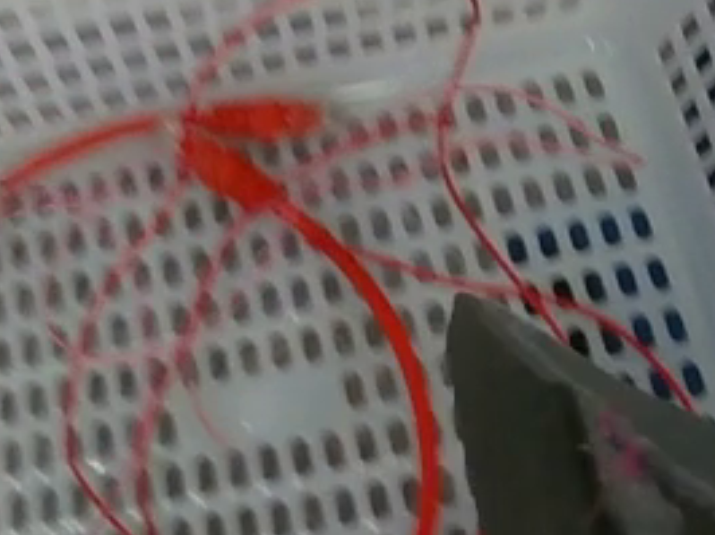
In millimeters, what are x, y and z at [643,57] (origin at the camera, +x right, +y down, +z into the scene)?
(88, -66, 337)

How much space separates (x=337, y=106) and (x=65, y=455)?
138mm

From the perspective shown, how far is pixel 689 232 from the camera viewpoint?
1.064 feet

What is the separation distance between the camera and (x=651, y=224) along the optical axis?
0.330 meters

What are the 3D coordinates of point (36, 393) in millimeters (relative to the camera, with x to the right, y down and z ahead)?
(-98, 39, 315)

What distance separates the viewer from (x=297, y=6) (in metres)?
0.315

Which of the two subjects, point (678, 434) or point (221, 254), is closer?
point (678, 434)

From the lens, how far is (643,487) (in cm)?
9.0

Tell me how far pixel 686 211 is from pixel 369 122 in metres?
0.098

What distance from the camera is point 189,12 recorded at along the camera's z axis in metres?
0.306

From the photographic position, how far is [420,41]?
1.108 feet

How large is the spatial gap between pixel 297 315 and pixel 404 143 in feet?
0.215

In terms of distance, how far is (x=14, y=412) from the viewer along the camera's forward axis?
0.314 metres

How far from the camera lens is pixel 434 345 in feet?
1.049

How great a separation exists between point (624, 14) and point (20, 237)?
0.204 metres

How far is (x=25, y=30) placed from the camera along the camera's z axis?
11.67 inches

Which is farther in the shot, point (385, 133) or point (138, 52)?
point (385, 133)

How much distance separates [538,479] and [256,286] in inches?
8.48

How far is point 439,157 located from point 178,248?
0.286 feet

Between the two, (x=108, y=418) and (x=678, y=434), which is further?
(x=108, y=418)

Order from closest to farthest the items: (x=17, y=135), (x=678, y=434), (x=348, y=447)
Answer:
(x=678, y=434)
(x=348, y=447)
(x=17, y=135)

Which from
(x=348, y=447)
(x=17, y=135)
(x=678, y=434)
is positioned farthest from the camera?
(x=17, y=135)

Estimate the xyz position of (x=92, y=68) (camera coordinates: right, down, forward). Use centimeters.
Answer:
(-8.2, -6.2, 31.7)
